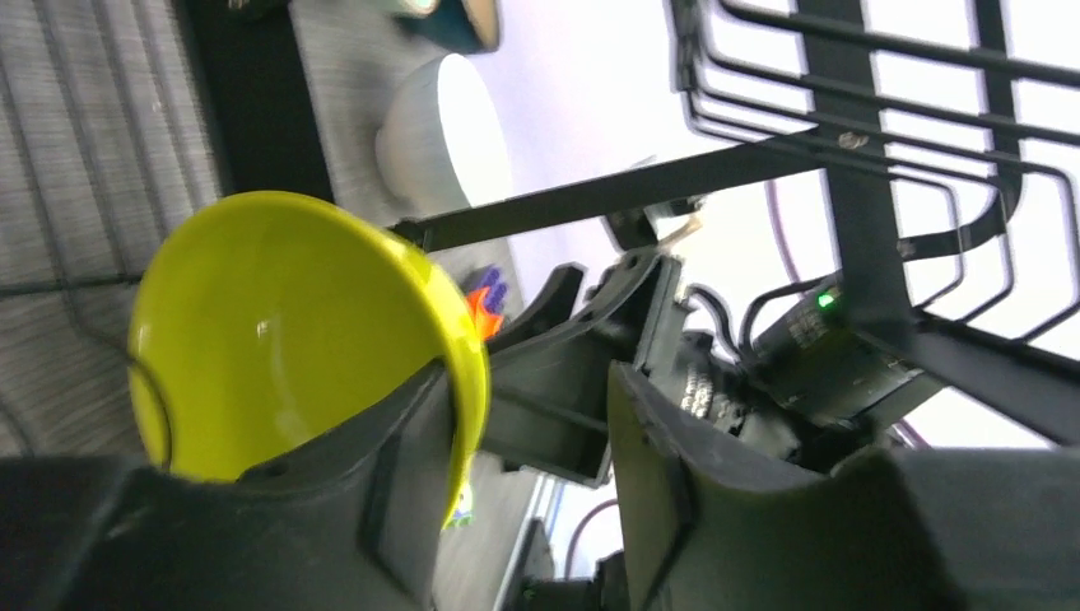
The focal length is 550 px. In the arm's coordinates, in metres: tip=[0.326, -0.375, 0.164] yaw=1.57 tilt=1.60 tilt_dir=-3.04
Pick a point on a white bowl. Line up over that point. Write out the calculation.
White bowl: at (440, 145)
Going straight down, the gripper lands at: (250, 435)
Offset right in the picture ≈ 0.024 m
Offset up in the picture ≈ 0.218 m
Picture right, in the arm's axes = (cos(yaw), sin(yaw)) = (cos(1.57), sin(1.57)) = (0.001, 1.000)
Picture up, in the arm's axes = (-sin(yaw), cos(yaw)) = (-1.000, 0.001)
Move = offset right * picture right + offset up * picture up = 0.024 * (0.001, 1.000) + 0.218 * (-1.000, 0.001) = (-0.218, 0.024) m
New position = tip + move = (0.326, -0.375) + (-0.218, 0.024) = (0.108, -0.351) m
Distance to move = sqrt((-0.218)^2 + 0.024^2) = 0.219 m
Already lined up (within 0.02 m)? 0.219 >= 0.02, so no
